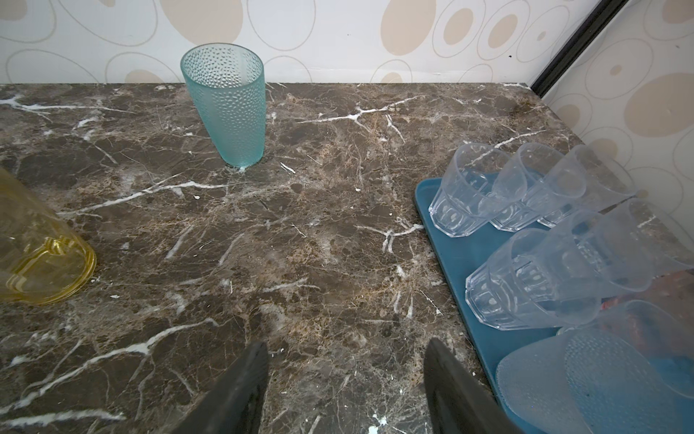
Straight-line check: does the frosted tumbler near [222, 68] lie within 10 cm of the fingertips? True or false? false
Horizontally, relative to the frosted tumbler, is the blue tray near [463, 254] left or right in the picture? right
Looking at this image, if the gripper moves 10 cm forward, will the fingertips travel beyond the blue tray near [463, 254]? True or false? false
